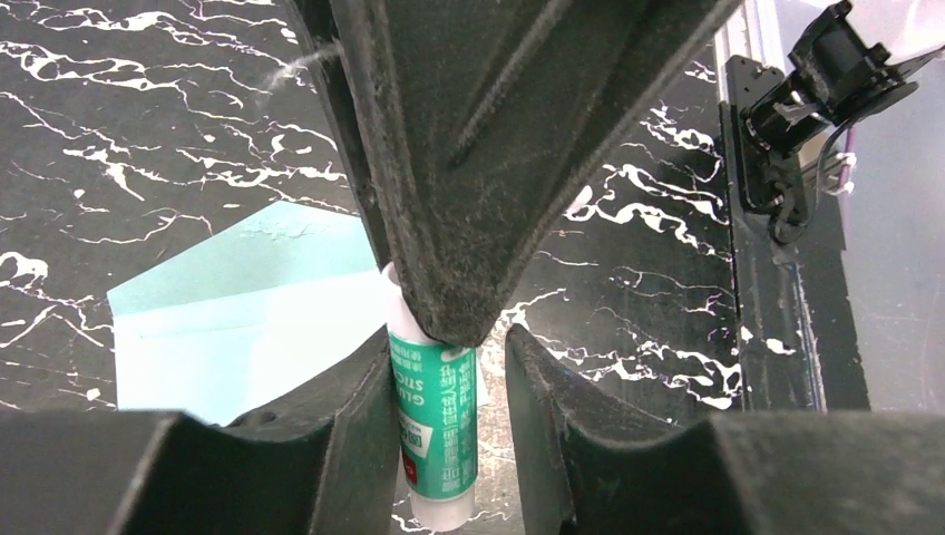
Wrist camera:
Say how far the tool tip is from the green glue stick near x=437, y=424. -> 44 millimetres.
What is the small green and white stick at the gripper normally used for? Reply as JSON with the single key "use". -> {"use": "gluing paper and similar light materials together"}
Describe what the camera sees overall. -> Dark gripper parts fill much of the close foreground, with a small green and white glue stick at their tips. Behind it, a pale blue-green piece of folded paper, like an envelope, lies on a dark marbled surface. A black device with a cable is mounted near the surface's edge at the upper right.
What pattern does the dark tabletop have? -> White marble-like veins
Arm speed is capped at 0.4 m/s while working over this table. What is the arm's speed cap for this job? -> 0.4 m/s
